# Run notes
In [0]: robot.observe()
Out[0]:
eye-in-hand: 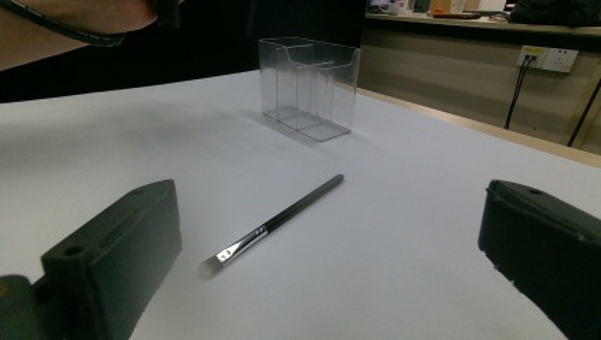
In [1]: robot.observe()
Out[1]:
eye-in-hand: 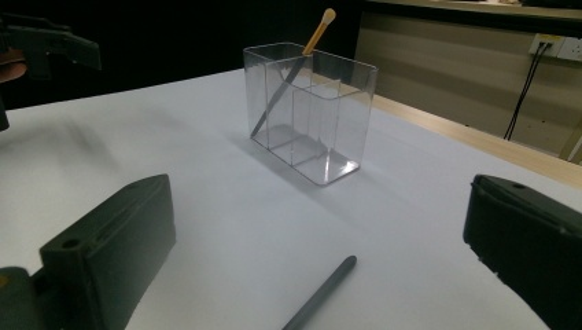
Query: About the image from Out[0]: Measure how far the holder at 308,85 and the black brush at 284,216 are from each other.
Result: Best guess: 168 mm.
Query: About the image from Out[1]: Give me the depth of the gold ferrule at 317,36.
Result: 291 mm or so.
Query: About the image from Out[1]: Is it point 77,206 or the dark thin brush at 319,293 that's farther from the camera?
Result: Point 77,206 lies farther out.
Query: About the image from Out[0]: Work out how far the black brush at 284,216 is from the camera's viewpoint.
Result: I'd estimate 238 mm.
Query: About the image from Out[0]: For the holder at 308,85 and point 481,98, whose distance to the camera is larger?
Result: It's point 481,98.
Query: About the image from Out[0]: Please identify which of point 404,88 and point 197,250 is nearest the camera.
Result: I'd say point 197,250.
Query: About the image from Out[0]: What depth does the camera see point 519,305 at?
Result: It's 174 mm away.
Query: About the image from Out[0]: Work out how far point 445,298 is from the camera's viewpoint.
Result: I'd estimate 178 mm.
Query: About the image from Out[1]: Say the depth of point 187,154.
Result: Maybe 316 mm.
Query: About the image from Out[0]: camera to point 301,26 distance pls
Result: It's roughly 1014 mm from the lens.
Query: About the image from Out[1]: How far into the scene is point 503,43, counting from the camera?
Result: Roughly 1154 mm.
